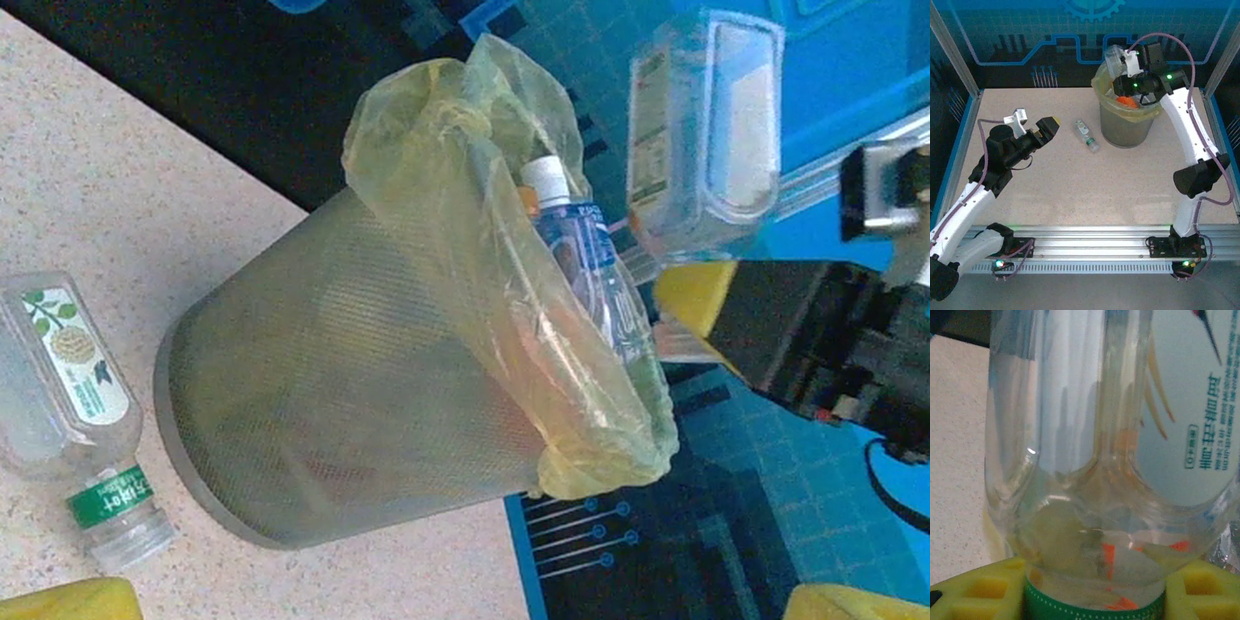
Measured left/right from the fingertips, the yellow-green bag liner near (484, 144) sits 0.010 m to the right.
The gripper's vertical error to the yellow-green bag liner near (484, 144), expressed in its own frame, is 0.031 m up.
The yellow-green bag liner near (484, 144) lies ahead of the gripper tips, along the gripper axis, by 0.256 m.
